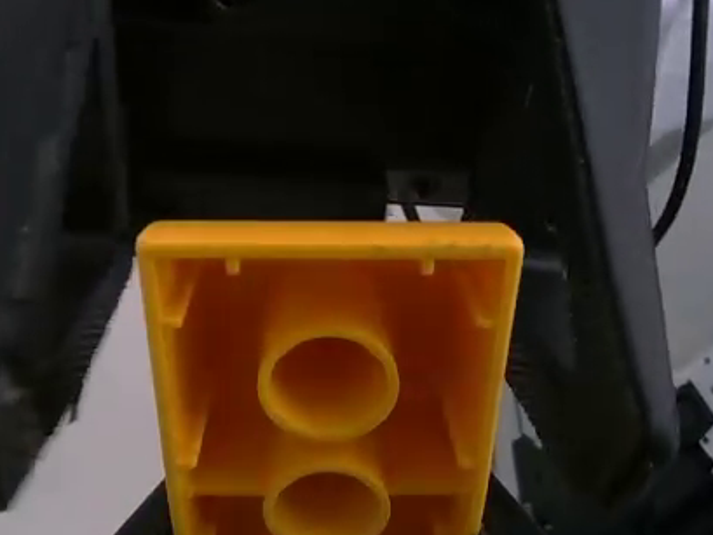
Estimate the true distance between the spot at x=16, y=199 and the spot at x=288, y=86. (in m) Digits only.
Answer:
0.064
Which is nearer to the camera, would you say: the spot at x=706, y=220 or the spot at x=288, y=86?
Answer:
spot at x=288, y=86
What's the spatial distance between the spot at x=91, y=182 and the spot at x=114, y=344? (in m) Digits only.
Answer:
0.336
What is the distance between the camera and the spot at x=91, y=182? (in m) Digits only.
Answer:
0.107
